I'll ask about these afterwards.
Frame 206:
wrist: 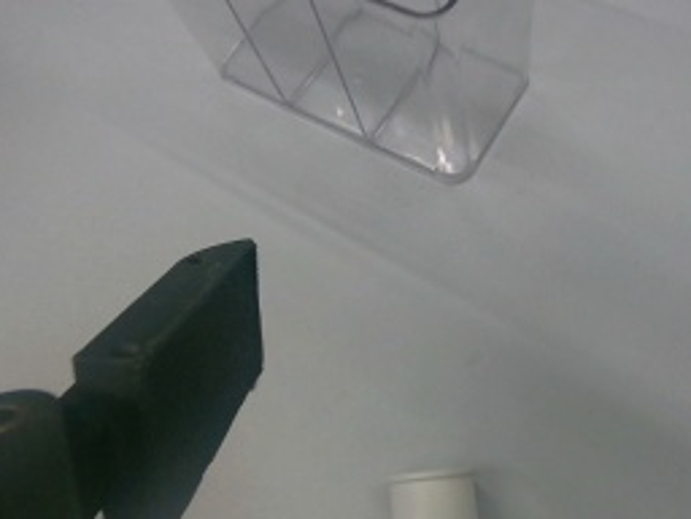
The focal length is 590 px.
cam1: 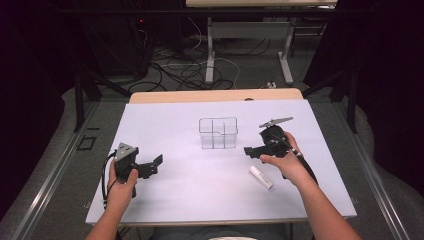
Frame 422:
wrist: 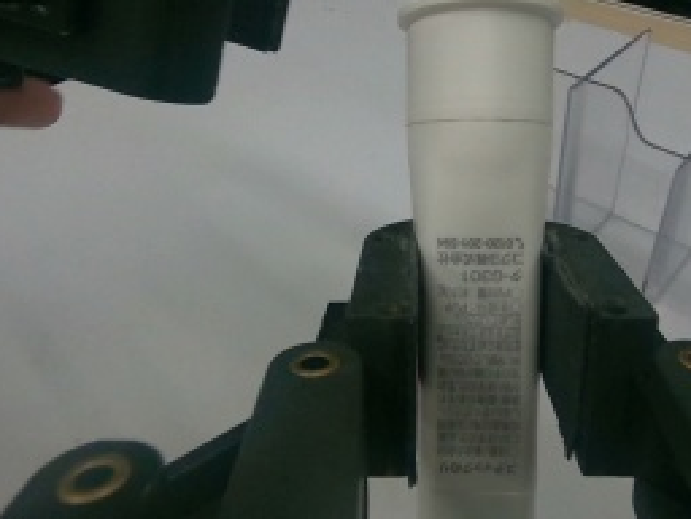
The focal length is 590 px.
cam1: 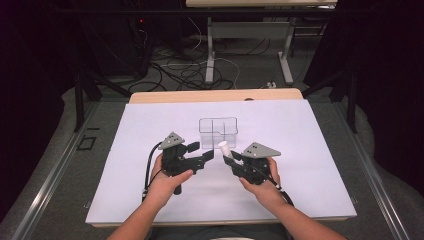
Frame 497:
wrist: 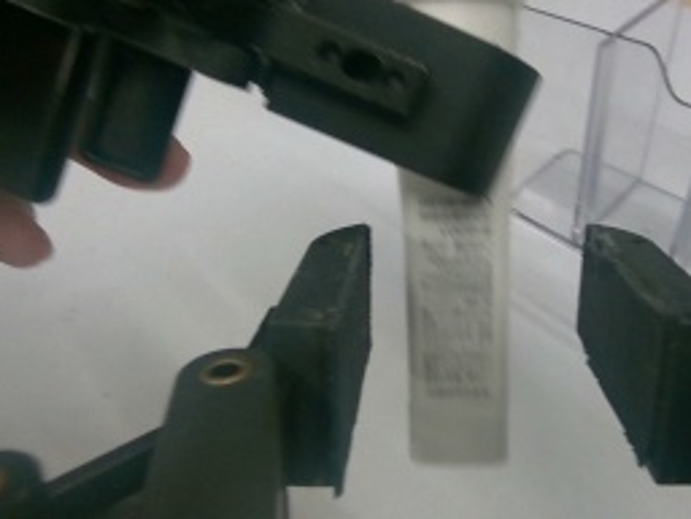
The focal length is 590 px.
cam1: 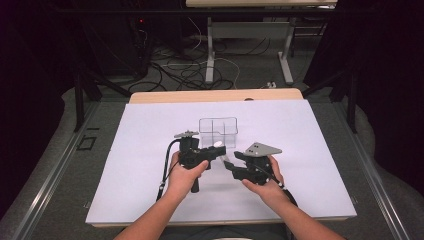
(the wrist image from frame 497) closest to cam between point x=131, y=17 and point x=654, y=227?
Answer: point x=131, y=17
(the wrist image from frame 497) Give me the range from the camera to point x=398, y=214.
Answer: 28.0 cm
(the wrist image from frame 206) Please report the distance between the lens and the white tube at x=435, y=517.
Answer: 15.7 cm
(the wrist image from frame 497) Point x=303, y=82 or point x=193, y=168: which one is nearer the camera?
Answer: point x=303, y=82
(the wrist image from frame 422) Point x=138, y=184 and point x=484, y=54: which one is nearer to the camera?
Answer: point x=484, y=54
